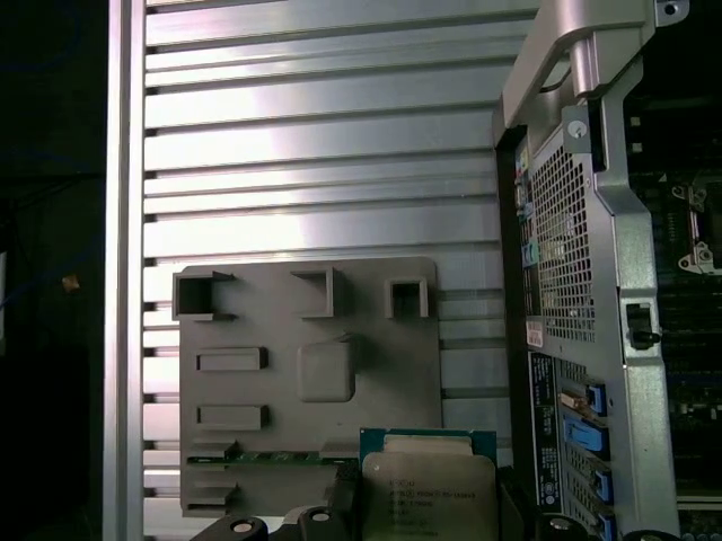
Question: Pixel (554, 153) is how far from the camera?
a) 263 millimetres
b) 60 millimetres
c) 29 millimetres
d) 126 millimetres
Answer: a

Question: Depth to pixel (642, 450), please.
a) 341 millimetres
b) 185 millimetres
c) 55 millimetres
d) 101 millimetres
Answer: b

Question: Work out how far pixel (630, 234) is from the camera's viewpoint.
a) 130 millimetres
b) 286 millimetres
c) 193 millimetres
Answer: c

